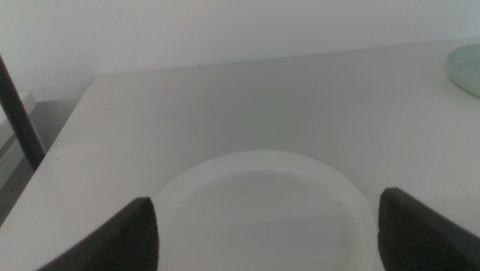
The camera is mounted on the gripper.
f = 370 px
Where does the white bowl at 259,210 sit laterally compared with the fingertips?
left 3 millimeters
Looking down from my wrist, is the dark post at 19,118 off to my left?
yes
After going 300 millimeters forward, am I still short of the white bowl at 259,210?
no
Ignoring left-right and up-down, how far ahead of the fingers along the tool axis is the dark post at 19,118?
277 millimeters
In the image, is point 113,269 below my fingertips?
yes
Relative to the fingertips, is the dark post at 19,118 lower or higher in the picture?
higher
